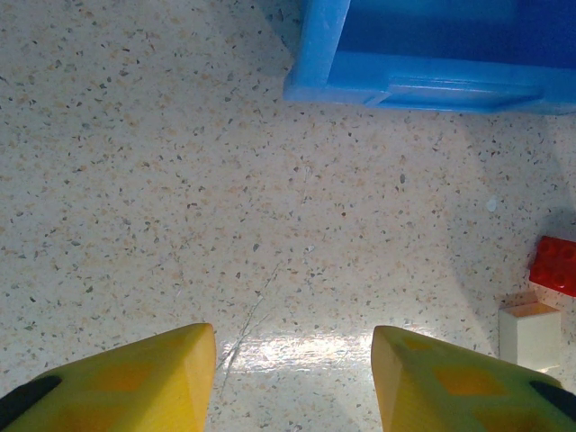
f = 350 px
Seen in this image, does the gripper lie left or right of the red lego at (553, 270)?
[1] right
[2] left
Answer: 2
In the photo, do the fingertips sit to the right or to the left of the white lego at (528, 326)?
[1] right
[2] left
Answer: 2
